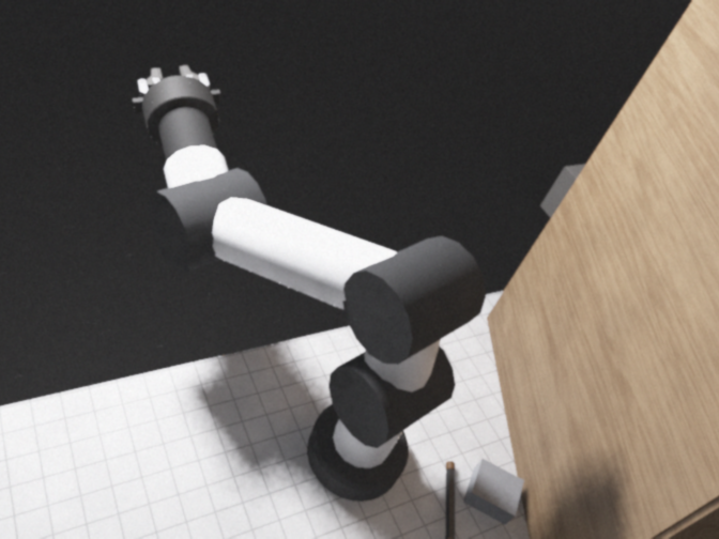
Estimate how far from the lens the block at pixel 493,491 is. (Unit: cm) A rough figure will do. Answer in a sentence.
The camera is 70 cm from the block at pixel 493,491.
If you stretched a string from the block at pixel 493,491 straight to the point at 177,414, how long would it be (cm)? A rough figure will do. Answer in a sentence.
I get 35 cm.
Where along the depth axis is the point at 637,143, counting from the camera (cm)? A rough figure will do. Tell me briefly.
Maybe 62 cm.
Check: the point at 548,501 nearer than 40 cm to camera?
no
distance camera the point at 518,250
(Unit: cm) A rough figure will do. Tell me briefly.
227 cm, roughly.
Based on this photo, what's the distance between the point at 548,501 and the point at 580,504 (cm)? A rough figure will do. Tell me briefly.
Approximately 6 cm.
